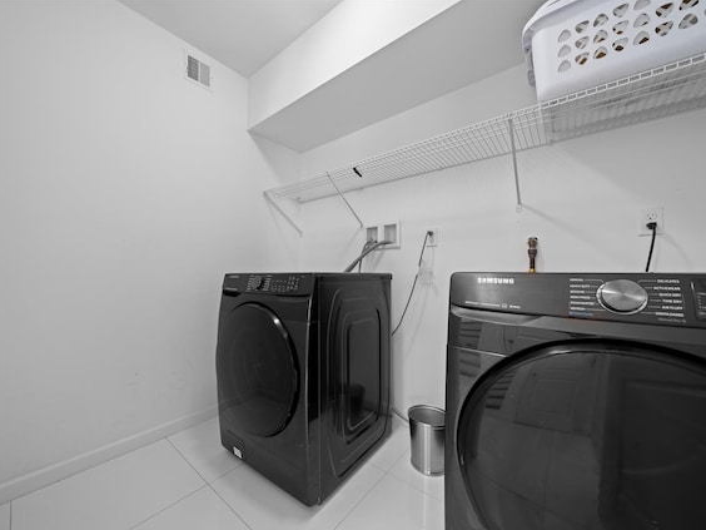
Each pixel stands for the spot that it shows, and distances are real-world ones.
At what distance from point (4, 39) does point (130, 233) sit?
2.78 feet

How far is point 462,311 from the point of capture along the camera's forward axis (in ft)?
2.59

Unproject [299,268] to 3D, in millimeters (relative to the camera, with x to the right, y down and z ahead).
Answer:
(-445, 30, 2240)

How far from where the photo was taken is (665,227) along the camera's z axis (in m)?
1.11

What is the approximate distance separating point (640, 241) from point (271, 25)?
2.03 m

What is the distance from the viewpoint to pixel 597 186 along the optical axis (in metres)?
1.23

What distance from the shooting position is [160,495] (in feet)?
3.51

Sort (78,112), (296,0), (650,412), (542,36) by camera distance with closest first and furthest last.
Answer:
1. (650,412)
2. (542,36)
3. (78,112)
4. (296,0)

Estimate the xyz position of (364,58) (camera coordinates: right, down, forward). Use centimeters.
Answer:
(5, -97, 133)

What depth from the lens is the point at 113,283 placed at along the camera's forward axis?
4.23ft

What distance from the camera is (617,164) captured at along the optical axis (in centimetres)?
120

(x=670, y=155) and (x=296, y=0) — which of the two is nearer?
(x=670, y=155)

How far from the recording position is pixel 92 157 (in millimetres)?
1234

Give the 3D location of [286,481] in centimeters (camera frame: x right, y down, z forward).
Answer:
(-27, 84, 107)

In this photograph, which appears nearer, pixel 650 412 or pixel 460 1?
pixel 650 412

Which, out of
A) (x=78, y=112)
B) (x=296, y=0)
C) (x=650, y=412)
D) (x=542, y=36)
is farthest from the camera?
(x=296, y=0)

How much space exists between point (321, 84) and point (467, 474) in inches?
68.9

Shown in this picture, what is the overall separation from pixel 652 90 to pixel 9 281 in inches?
96.1

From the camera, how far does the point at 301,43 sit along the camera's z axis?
5.29 feet

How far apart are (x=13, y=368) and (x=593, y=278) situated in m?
1.96

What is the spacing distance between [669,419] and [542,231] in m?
0.92

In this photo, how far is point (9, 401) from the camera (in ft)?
3.33
